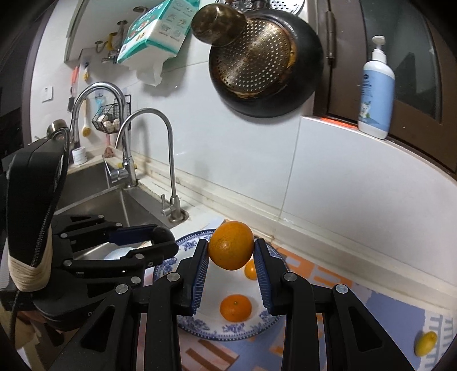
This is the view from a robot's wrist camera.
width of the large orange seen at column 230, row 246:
29 millimeters.
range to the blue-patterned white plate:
181 millimeters.
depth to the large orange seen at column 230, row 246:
105 millimeters.
